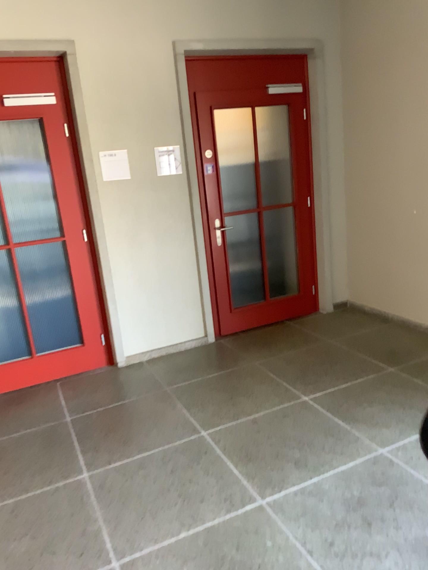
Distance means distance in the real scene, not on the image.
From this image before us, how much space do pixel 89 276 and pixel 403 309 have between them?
2643 millimetres

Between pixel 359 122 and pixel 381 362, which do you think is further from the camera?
pixel 359 122

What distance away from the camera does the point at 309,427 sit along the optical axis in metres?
2.72

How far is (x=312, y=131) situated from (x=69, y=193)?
222 cm

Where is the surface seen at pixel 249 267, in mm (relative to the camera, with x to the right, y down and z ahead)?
(361, -114, 4660)

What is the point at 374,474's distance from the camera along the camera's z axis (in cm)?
228

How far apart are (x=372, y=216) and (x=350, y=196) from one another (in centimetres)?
37

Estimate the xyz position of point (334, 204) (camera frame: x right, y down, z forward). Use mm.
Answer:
(1163, -709, 4539)

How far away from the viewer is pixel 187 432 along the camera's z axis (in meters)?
2.81

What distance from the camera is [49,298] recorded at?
367 centimetres

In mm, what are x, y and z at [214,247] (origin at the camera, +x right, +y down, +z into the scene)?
(9, -276, 4133)

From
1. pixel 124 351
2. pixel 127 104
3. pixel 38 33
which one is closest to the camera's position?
pixel 38 33

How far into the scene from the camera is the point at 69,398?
3.38m

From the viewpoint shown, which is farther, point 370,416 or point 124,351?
point 124,351

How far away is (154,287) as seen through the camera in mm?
3939

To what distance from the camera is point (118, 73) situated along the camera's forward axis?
351 cm

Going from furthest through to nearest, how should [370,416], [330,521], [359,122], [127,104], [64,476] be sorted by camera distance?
[359,122], [127,104], [370,416], [64,476], [330,521]

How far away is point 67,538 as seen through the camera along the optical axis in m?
2.07

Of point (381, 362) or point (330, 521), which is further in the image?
point (381, 362)

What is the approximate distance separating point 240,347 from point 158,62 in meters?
2.37

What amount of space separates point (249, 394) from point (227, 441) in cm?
56

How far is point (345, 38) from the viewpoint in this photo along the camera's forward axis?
415 centimetres

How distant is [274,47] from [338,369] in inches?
106
